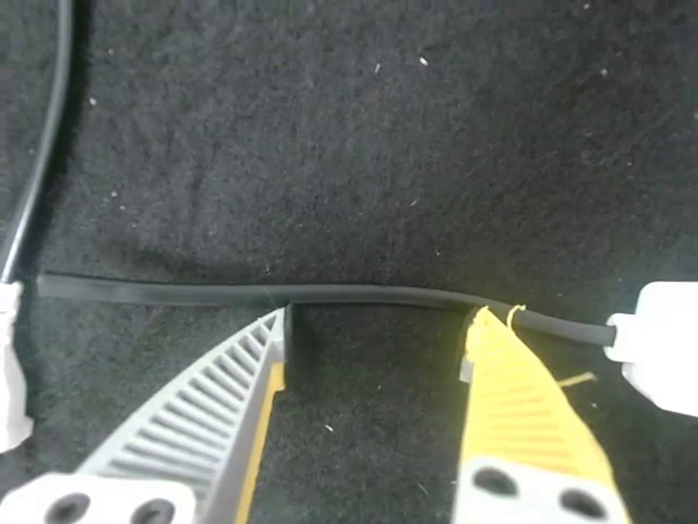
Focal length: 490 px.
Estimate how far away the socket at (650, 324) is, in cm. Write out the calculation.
Actual span ≈ 2.7 cm
Edge pixels: (650, 283), (650, 401)
Apparent span = 401 − 283 = 118 px
Distance = focal length × actual span ÷ apparent span = 490 × 2.7 ÷ 118 = 11.2 cm
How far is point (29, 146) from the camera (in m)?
0.11
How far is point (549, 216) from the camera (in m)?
0.12
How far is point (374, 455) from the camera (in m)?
0.13
